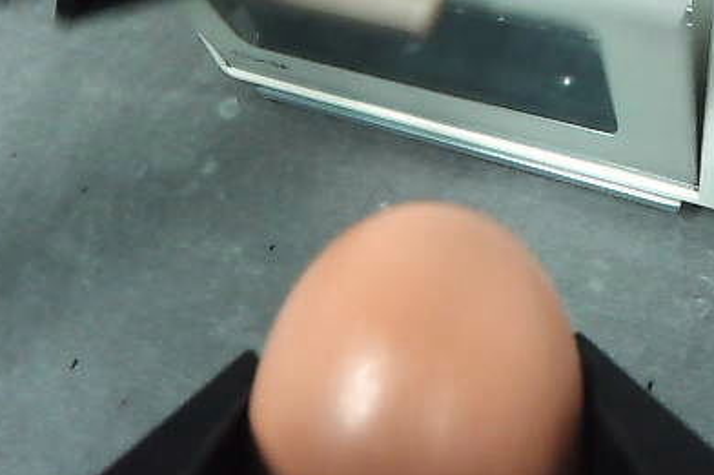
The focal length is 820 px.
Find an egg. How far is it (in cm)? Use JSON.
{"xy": [418, 394], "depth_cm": 8.6}
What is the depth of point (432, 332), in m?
0.09
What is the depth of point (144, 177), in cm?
52.0
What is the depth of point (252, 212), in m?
0.48
